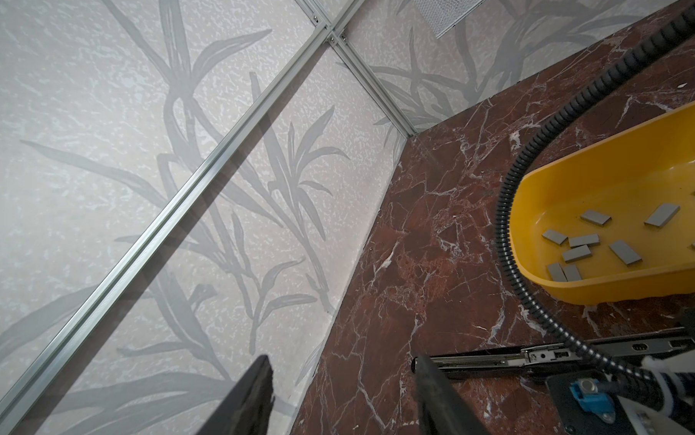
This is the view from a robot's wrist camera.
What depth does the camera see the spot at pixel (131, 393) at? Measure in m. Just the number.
0.396
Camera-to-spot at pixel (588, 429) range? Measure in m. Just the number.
0.151
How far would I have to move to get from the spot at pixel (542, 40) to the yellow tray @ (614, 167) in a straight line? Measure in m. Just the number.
0.432
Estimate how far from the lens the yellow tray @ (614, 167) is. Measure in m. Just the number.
0.315
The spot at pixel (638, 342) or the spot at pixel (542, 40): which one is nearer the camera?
spot at pixel (638, 342)
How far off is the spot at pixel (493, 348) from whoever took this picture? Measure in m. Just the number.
0.326
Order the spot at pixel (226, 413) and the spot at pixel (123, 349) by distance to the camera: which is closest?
spot at pixel (226, 413)
